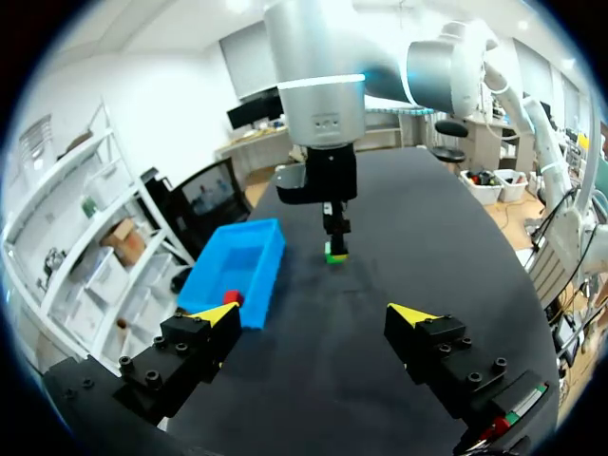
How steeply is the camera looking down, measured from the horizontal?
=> around 36°
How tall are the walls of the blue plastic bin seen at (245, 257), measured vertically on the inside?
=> around 68 mm
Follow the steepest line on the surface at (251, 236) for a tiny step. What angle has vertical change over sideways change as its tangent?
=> around 87°
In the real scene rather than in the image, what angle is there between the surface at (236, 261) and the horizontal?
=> around 2°
